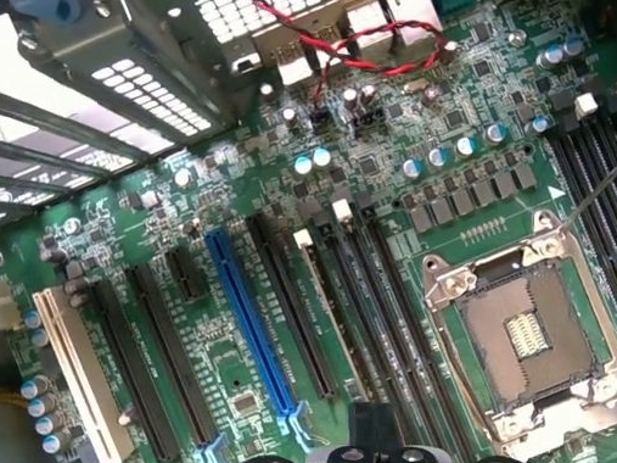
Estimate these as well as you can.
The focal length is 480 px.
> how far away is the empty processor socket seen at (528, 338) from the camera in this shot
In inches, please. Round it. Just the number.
9
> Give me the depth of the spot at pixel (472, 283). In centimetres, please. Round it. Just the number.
22
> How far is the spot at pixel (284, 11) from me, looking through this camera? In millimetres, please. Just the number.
187
